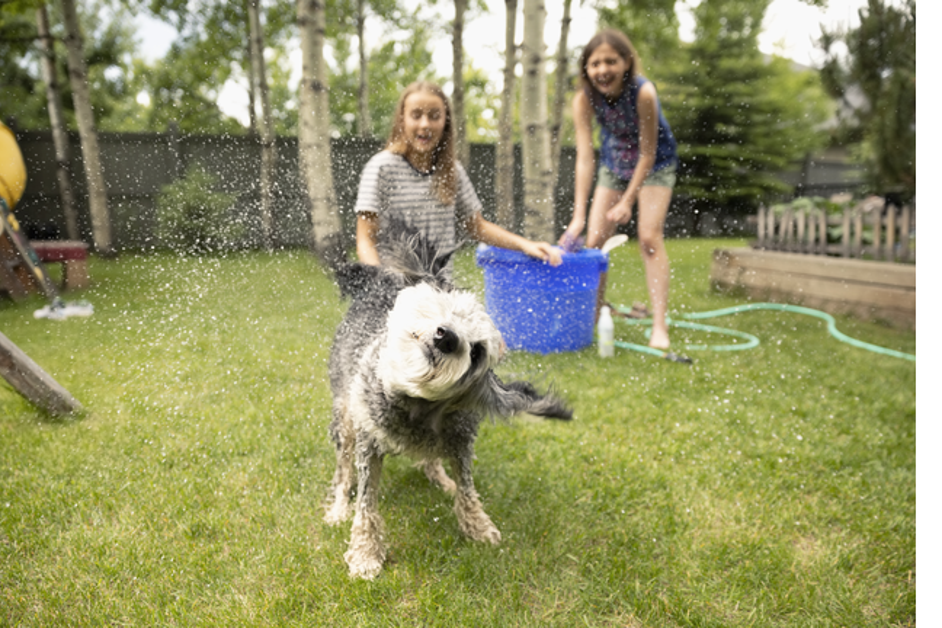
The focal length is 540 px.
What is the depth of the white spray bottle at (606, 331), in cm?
386.7
